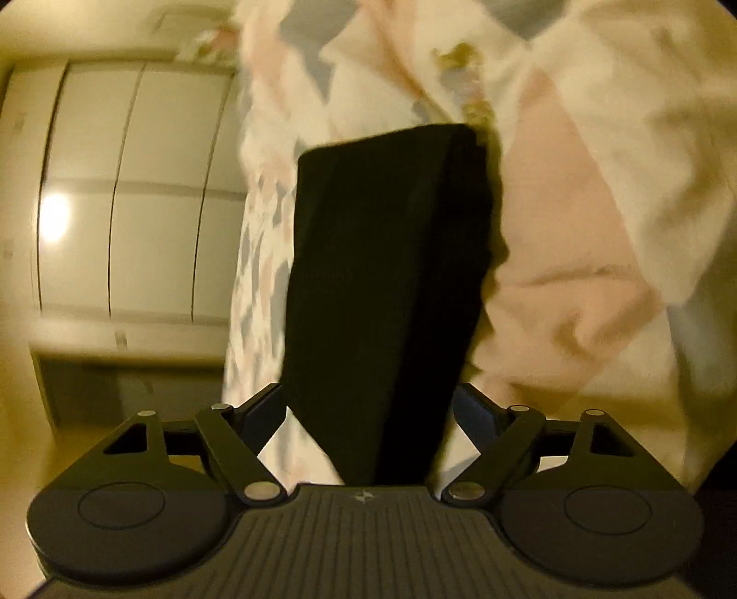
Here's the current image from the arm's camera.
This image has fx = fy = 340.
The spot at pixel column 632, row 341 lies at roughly 4.3 inches from the camera.
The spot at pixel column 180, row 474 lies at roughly 2.2 inches from the camera.
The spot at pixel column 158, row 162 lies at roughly 68.0 inches from the camera.
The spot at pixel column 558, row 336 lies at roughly 5.5 inches from the camera.
